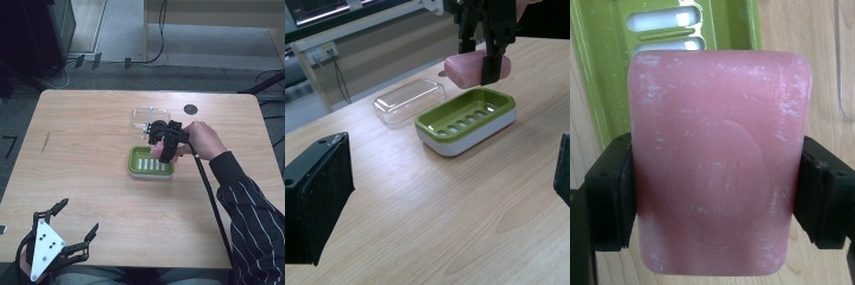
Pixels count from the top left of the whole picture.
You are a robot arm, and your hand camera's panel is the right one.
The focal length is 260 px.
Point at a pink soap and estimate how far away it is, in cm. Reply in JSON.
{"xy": [718, 161], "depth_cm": 7.3}
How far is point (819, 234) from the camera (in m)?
0.07
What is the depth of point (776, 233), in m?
0.08
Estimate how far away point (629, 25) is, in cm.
14.8
